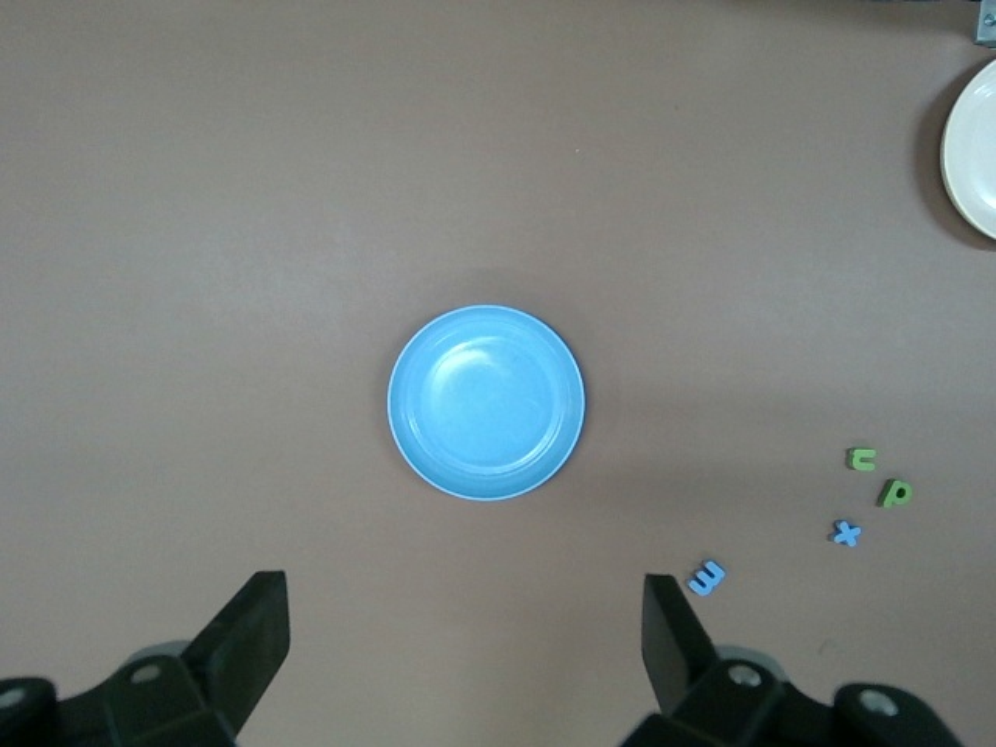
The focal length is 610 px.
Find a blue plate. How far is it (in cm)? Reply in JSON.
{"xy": [486, 392], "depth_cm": 63.3}
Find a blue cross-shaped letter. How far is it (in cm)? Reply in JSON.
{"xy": [848, 533], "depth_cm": 64.8}
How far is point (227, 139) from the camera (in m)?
0.614
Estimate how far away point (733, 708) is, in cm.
9.6
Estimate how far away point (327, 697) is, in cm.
65.9
